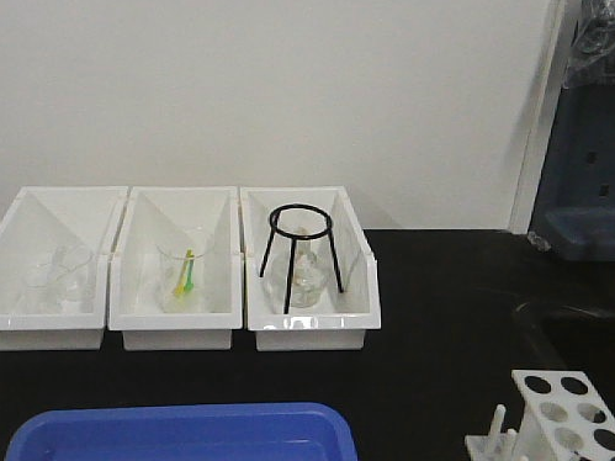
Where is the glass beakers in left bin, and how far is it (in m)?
(63, 282), 0.833 m
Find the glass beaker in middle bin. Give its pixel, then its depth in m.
(174, 250), 0.906 m
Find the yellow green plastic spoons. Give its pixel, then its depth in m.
(185, 284), 0.821 m
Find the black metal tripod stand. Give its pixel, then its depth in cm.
(274, 217), 88.9 cm
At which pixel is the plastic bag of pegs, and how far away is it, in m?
(597, 58), 0.781 m
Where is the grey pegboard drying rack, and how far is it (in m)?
(579, 207), 0.943 m
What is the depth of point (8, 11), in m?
0.85
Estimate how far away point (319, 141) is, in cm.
92.2
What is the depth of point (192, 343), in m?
0.73
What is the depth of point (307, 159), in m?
0.94
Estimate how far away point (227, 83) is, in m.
0.89
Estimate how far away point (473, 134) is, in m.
0.93
